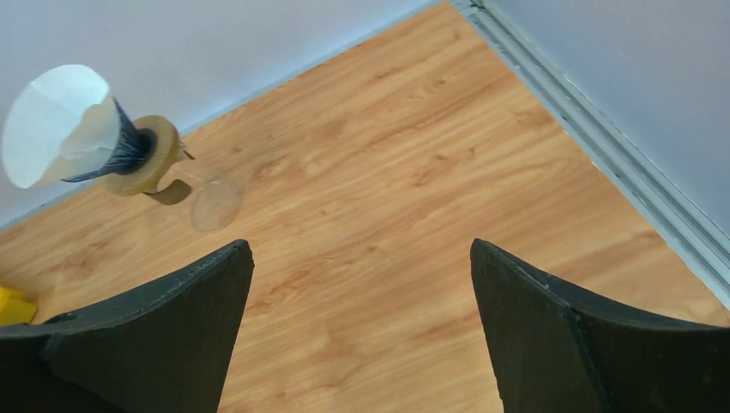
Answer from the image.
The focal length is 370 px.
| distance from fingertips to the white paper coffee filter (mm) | 313 |
